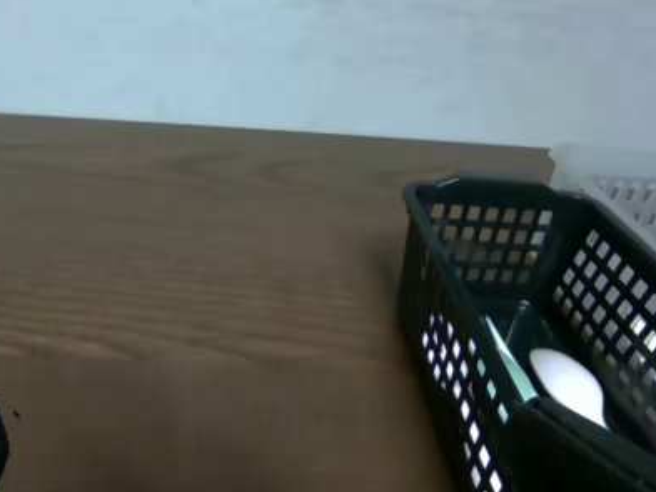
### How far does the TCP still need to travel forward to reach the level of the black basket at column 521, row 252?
about 0.250 m

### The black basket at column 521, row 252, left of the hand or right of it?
right

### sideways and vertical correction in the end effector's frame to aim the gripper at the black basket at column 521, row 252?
0.183 m right / 0.099 m down

